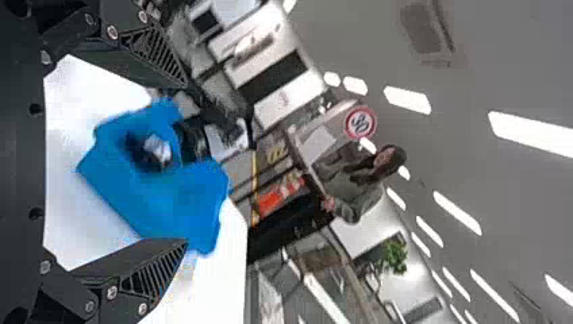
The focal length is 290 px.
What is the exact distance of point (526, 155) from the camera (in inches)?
108.63

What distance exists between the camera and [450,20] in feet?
8.634

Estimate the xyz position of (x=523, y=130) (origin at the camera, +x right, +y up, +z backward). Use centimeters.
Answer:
(205.3, 27.0, -255.9)

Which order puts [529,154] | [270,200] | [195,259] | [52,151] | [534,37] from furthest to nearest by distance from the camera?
[270,200] → [529,154] → [534,37] → [195,259] → [52,151]

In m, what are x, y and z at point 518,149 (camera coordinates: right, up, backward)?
(2.194, 0.112, -2.800)

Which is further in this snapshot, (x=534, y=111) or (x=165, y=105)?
(x=534, y=111)

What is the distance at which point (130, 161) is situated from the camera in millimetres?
492

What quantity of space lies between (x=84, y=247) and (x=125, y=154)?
7.75 inches

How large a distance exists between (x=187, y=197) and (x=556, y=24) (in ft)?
8.154

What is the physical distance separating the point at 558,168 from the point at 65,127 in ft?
11.060

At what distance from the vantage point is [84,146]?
43.2 centimetres

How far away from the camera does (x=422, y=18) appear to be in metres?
2.942

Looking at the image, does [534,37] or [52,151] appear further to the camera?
[534,37]

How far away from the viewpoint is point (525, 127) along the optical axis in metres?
2.531

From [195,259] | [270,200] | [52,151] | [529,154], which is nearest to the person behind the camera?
[52,151]

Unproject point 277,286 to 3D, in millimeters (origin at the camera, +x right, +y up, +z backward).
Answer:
(-134, -1318, -3052)

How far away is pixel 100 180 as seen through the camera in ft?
1.271

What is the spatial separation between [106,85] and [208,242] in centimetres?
39.6

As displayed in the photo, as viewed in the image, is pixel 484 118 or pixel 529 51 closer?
pixel 529 51

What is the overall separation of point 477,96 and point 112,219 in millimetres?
3314

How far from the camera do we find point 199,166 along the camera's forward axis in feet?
2.216

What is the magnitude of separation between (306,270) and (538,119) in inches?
91.41

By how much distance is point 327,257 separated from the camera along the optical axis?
258.6 centimetres
